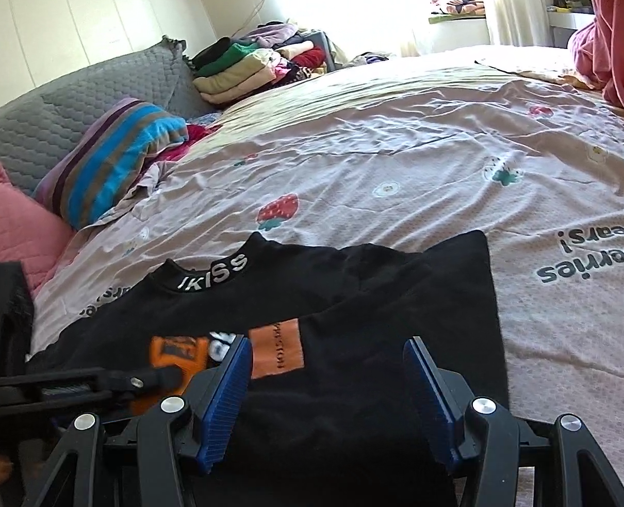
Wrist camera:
### The pink strawberry-print sheet at pixel (486, 174) vs pixel (273, 386): how much deeper into the scene is the first? Measure in cm.
About 11.6cm

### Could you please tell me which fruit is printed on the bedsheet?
The bedsheet is printed with strawberries.

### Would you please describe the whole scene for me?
A black garment lies on a bed in a bright room, with a gripper's two blue-padded fingers in the foreground. Behind it are a cushion, a grey quilted headboard and a pile of folded fabrics in several colours. More pink fabric can be seen at the left and right edges.

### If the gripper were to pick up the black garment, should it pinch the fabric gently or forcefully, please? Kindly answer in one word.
Gently

### Which is nearer to us in this shot, the point at pixel (383, 349) or the striped pillow at pixel (120, 159)?
The point at pixel (383, 349)

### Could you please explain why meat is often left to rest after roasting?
Resting lets the juices settle back through the meat, so less runs out when it is carved.

